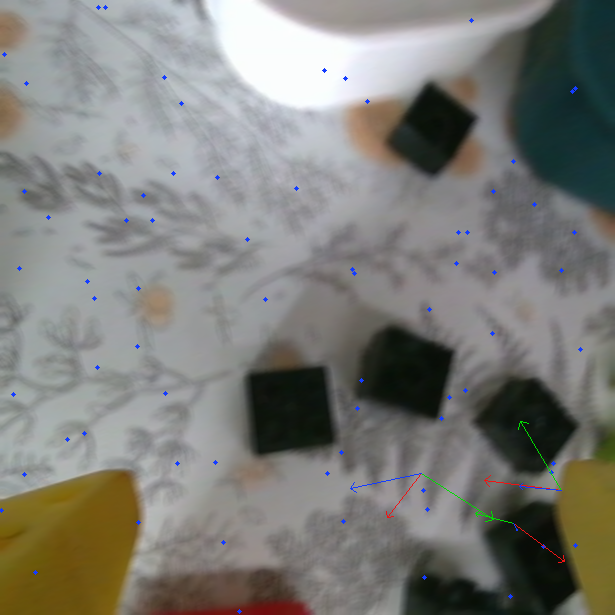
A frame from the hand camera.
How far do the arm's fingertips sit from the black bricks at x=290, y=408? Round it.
approx. 10 centimeters
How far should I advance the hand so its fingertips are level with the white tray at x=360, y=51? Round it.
approx. 15 centimeters
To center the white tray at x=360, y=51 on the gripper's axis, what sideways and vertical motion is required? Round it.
right by 1 centimeter, up by 8 centimeters
